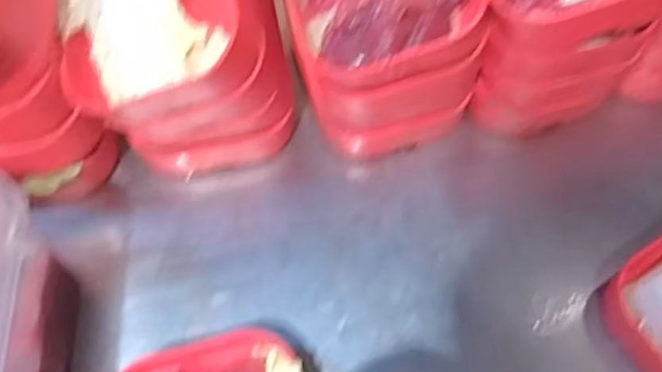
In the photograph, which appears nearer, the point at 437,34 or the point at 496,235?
the point at 437,34

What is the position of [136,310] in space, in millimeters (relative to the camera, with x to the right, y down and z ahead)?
(-134, 85, 454)

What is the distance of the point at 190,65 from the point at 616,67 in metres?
0.303

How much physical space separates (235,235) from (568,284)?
24.5cm

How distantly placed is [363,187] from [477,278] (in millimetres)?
108

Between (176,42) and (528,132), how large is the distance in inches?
11.08

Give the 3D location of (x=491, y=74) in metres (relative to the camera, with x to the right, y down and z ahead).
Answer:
(0.119, -0.082, 0.453)

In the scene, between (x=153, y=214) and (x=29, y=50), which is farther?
(x=153, y=214)

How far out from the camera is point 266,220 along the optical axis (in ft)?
1.572

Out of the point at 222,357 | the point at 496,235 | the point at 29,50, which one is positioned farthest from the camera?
the point at 496,235

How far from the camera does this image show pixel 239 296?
45.4 centimetres

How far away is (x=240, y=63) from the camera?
0.391 metres

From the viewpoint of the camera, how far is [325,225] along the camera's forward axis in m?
0.471

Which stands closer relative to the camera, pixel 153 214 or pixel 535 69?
pixel 535 69

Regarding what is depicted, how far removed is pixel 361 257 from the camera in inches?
18.06

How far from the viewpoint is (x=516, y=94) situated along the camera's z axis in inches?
18.03

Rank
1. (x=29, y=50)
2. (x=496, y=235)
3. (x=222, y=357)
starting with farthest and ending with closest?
(x=496, y=235) → (x=222, y=357) → (x=29, y=50)

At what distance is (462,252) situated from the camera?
0.459 metres

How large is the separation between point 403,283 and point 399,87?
0.138m

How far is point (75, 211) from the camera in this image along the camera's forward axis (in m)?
0.480

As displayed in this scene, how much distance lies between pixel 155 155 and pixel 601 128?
0.365 metres

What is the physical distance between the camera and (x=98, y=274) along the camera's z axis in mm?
473

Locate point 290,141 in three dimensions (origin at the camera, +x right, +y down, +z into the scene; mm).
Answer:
(-32, -37, 508)
